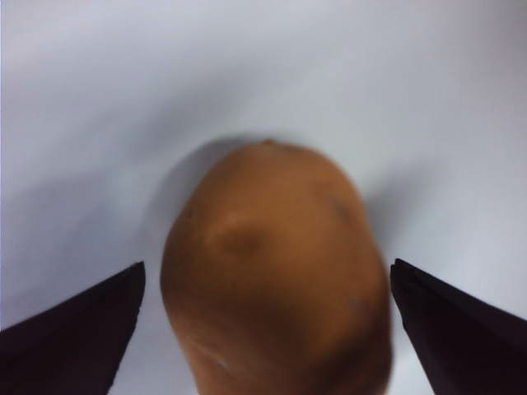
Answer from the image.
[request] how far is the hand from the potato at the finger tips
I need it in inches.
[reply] About 0.9 inches.
